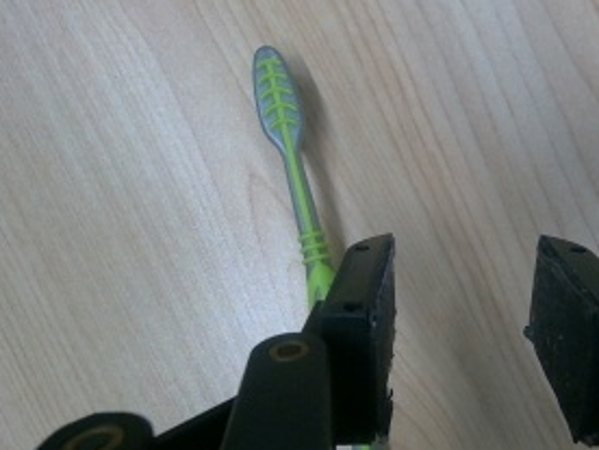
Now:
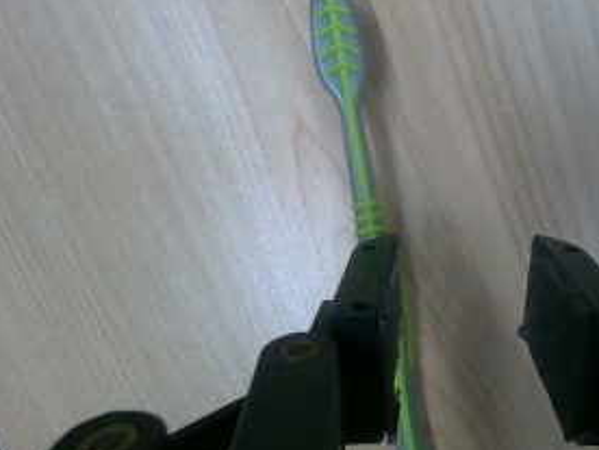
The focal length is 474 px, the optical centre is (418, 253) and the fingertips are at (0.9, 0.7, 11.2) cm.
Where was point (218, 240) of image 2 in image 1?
[183, 281]
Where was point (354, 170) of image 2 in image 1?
[298, 207]
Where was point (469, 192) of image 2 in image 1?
[405, 221]
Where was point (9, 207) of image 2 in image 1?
out of view
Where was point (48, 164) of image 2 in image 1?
[26, 224]
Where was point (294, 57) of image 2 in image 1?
[244, 118]
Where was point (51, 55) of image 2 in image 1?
[30, 130]
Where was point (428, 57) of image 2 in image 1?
[360, 110]
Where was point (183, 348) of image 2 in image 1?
[152, 385]
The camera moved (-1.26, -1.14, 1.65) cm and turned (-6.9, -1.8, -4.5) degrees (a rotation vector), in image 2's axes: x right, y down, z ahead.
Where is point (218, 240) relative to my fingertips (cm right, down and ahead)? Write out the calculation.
Same point in image 1: (183, 281)
Lens distortion: small
Corrected for the turn = (183, 281) rotated by (6.9, 1.8, 4.5) degrees = (202, 206)
Parallax in y = 206 − 240 = -34 px
Pixels from centre = 206 − 253 = -47 px
Depth = (focal length × move down − pixels from centre × move ahead) ÷ parallax = (474 × (-1.14) − (-47) × 1.65) ÷ (-34) = (-540.36 − (-77.55)) ÷ (-34) = -462.81 ÷ (-34) = 13.6 cm
Right of the camera = (x − centre x) × depth ÷ focal length = (218 − 418) × 13.6 ÷ 474 = -5.7 cm
Down from the camera = (y − centre y) × depth ÷ focal length = (240 − 253) × 13.6 ÷ 474 = -0.4 cm
From the fingertips = (right, down, depth) − fingertips = (-5.7, -0.4, 13.6) − (0.9, 0.7, 11.2) = (-6.6, -1.1, 2.4) cm
Would closing now pinch that exact spot? no
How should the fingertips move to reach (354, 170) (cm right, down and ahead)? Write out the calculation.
Same point in image 1: (298, 207)
Lens distortion: small
Corrected for the turn = (298, 207) rotated by (6.9, 1.8, 4.5) degrees = (318, 140)
Parallax in x = 318 − 354 = -36 px
Pixels from centre = 318 − 418 = -100 px
Depth = (focal length × move right − pixels from centre × move ahead) ÷ parallax = (474 × (-1.26) − (-100) × 1.65) ÷ (-36) = (-597.24 − (-165)) ÷ (-36) = -432.24 ÷ (-36) = 12.0 cm
Right of the camera = (x − centre x) × depth ÷ focal length = (354 − 418) × 12.0 ÷ 474 = -1.6 cm
Down from the camera = (y − centre y) × depth ÷ focal length = (170 − 253) × 12.0 ÷ 474 = -2.1 cm
From the fingertips = (right, down, depth) − fingertips = (-1.6, -2.1, 12.0) − (0.9, 0.7, 11.2) = (-2.5, -2.8, 0.8) cm
Would closing now pinch that exact spot? no
